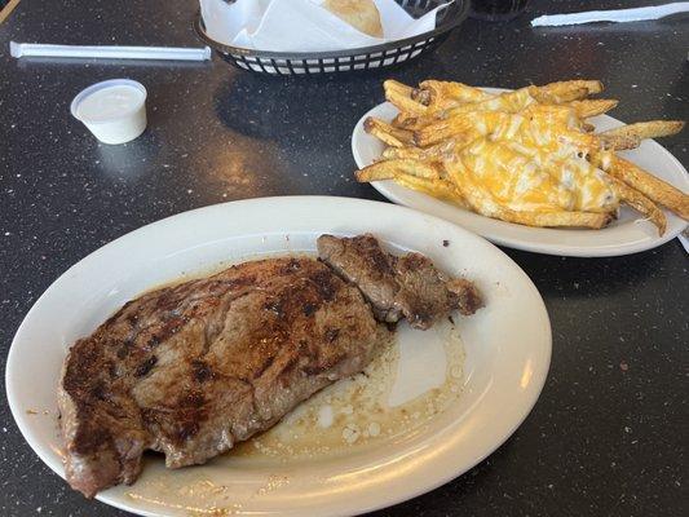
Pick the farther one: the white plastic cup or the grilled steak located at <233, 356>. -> It's the white plastic cup.
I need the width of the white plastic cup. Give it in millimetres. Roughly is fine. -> Best guess: 63 mm.
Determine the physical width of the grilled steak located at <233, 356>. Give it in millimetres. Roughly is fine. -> It measures about 96 mm.
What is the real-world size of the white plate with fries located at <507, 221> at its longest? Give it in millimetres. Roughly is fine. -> Roughly 239 mm at its longest.
